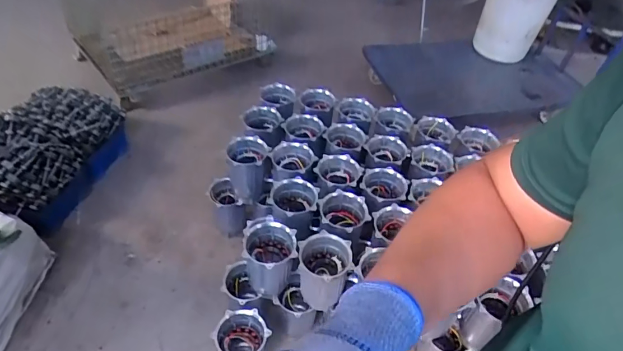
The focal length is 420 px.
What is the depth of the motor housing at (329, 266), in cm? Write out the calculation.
Edges: (325, 230), (325, 312)
Actual size ≈ 25.0 cm
Apparent size = 312 − 230 = 82 px
Distance = focal length × actual size / apparent size = 420 × 25.0 / 82 = 128.0 cm
